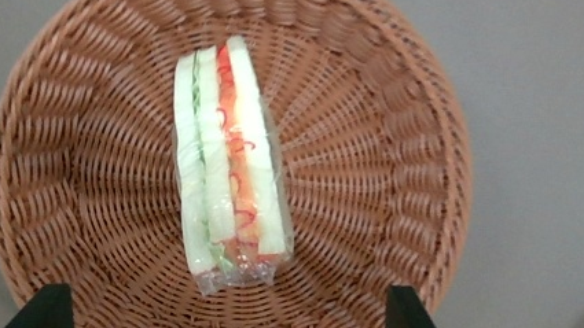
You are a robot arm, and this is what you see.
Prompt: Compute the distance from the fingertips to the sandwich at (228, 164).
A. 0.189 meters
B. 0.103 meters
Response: B

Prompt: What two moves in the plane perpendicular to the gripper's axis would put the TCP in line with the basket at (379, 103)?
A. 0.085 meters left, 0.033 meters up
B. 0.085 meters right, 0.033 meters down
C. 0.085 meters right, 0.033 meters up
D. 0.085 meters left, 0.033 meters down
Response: C

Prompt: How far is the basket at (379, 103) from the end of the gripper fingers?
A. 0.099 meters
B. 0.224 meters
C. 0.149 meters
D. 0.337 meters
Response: B

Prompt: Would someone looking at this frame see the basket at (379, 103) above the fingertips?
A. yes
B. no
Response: A

